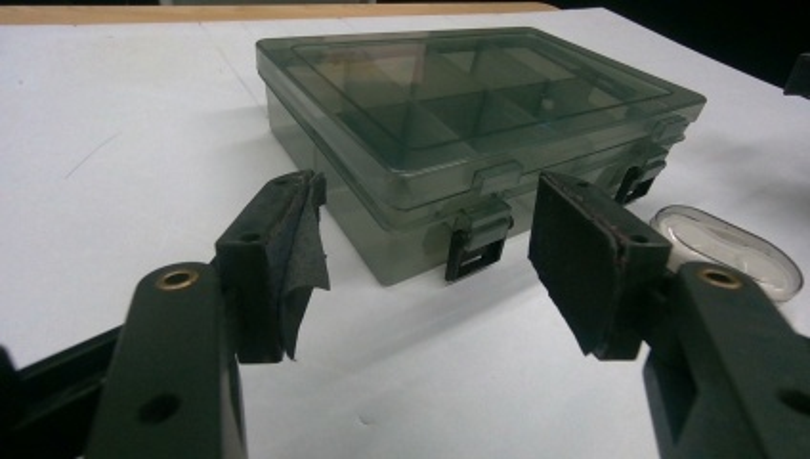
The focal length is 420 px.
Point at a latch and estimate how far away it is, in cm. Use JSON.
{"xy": [484, 220], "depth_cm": 15.4}
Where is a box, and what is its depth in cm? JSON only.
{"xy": [430, 117], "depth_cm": 18.3}
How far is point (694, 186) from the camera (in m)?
0.263
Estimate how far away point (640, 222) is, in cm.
8.4
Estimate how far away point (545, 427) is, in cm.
13.3
